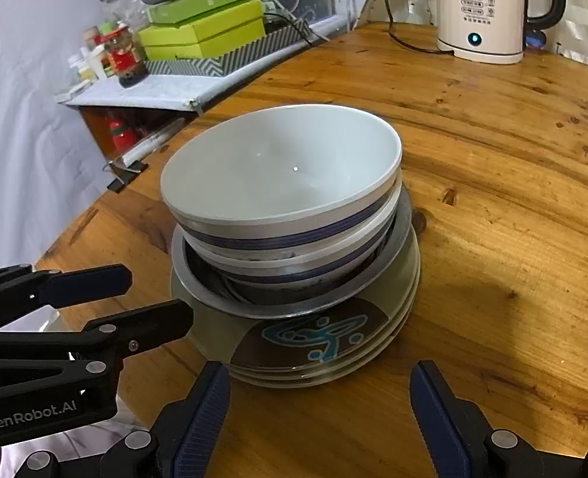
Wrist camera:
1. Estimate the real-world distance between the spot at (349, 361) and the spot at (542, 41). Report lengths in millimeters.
roughly 670mm
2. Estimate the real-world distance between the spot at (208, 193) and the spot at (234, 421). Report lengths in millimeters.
roughly 124mm
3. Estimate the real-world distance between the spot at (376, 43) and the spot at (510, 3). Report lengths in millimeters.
roughly 240mm
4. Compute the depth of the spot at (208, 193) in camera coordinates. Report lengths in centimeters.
roughly 17.8cm
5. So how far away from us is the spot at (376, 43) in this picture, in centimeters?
roughly 54.4cm
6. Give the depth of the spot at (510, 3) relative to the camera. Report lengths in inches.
roughly 14.4in
